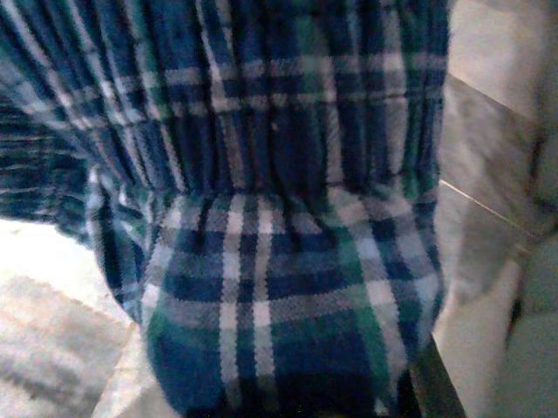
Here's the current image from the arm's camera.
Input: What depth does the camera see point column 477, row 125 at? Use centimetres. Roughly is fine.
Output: 90 cm
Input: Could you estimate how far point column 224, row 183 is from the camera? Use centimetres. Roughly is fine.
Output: 7 cm
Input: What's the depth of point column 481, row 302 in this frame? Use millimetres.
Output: 772 mm
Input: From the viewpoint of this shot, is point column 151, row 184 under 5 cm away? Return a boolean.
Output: false
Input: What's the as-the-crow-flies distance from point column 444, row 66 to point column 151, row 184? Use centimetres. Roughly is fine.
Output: 6 cm
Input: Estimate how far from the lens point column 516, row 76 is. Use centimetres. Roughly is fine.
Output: 95 cm
